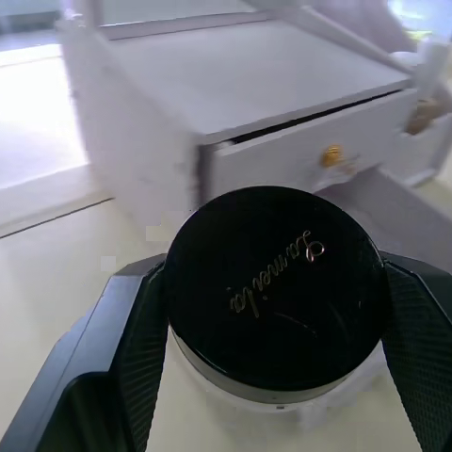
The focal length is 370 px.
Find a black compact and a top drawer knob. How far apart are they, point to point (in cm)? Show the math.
Black compact: at (275, 292), depth ≈ 8.1 cm
Top drawer knob: at (333, 154), depth ≈ 20.3 cm
Gap across the image ≈ 7.0 cm
Depth gap = 20.3 - 8.1 = 12.2 cm
Straight-line distance = √(gap across the image² + depth gap²) = √(7.0² + 12.2²) = 14.1 cm
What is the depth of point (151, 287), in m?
0.081
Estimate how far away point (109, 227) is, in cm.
28.1
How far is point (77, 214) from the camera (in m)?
0.290
